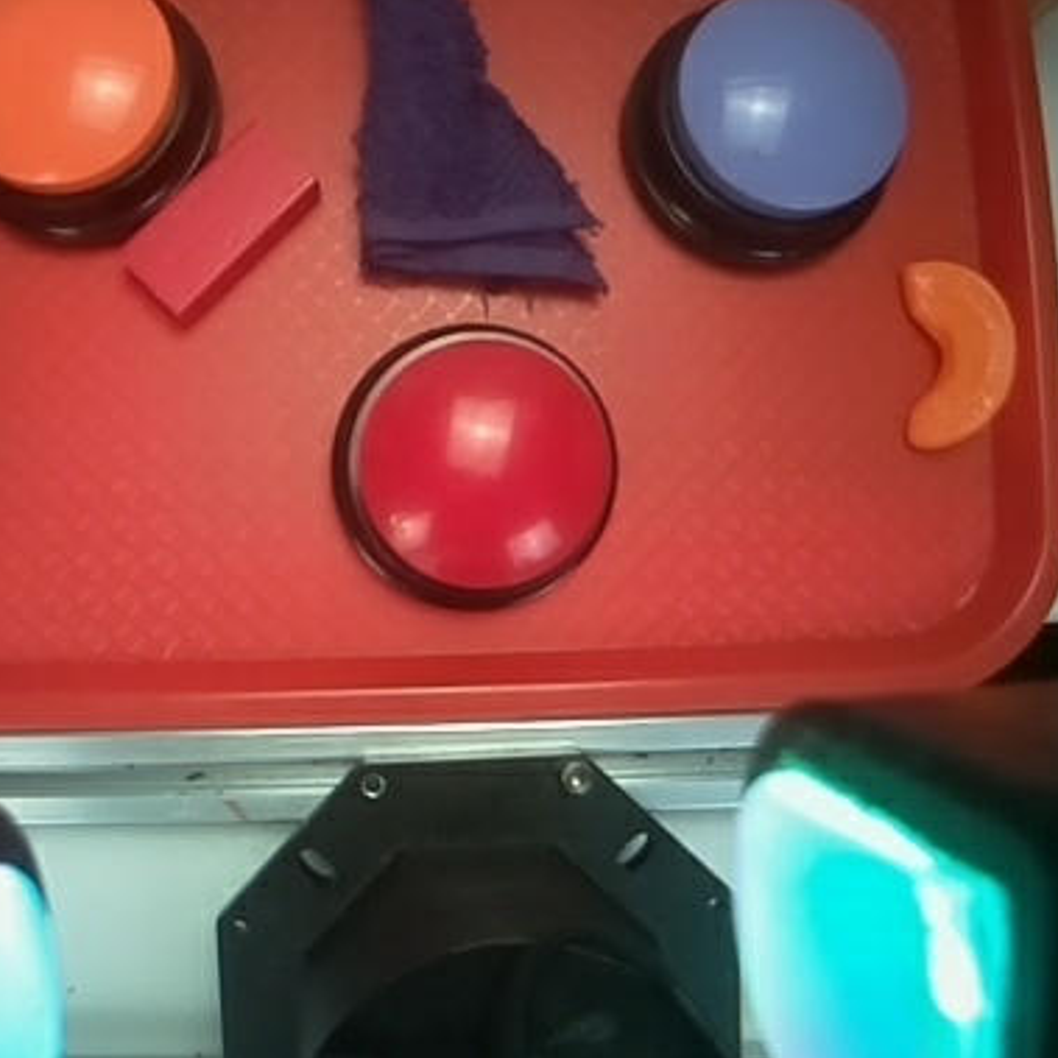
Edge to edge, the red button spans 7.7 cm.
